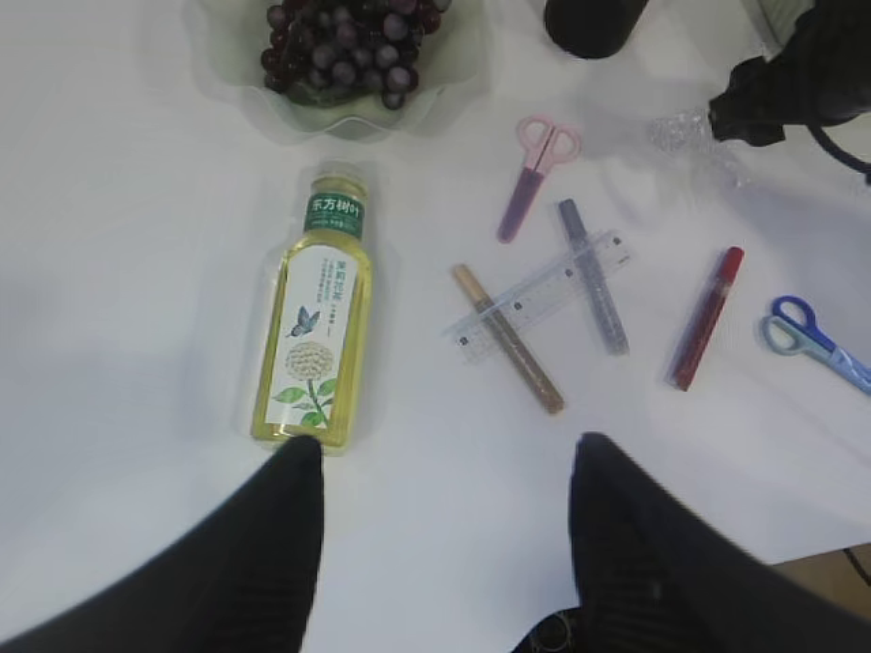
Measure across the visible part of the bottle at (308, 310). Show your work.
Actual size ~ 6.3 cm
Edges: (273, 304), (368, 321)
Size in the image = sqrt((368 - 273)**2 + (321 - 304)**2) = 97 px
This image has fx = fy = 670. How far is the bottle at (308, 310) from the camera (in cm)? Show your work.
Distance from the camera = focal length * actual size / size in the image = 670 * 6.3 / 97 = 43.5 cm
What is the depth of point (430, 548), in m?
0.444
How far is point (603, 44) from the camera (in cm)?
58.3
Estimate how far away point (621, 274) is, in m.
0.529
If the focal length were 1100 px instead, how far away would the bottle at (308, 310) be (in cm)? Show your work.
Distance from the camera = focal length * actual size / size in the image = 1100 * 6.3 / 97 = 71.4 cm
